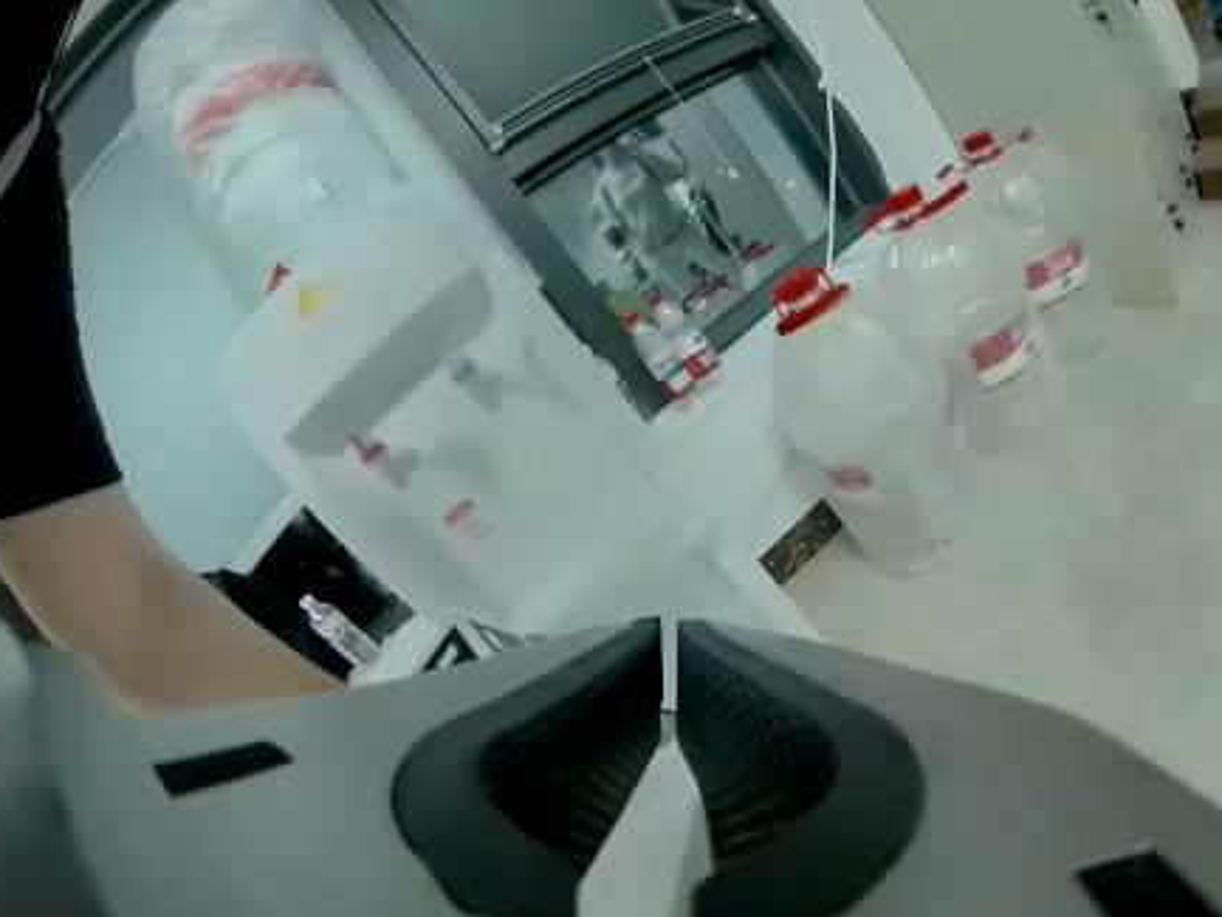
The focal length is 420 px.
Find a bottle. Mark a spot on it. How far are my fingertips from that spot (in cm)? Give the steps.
Where the fingertips would meet: pixel (643, 601), depth: about 10.7 cm
Bottle: pixel (859, 396), depth: about 57.2 cm
Ahead = object depth - fingertip depth = 57.2 - 10.7 = 46.5 cm
Right of the fingertips: about 27.4 cm
Down from the fingertips: about -5.9 cm
Total distance = sqrt(ahead^2 + right^2 + down^2) = sqrt(46.5^2 + 27.4^2 + (-5.9)^2) = 54.3 cm
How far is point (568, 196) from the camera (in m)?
1.127
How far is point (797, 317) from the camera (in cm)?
57.7
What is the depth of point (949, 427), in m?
0.604
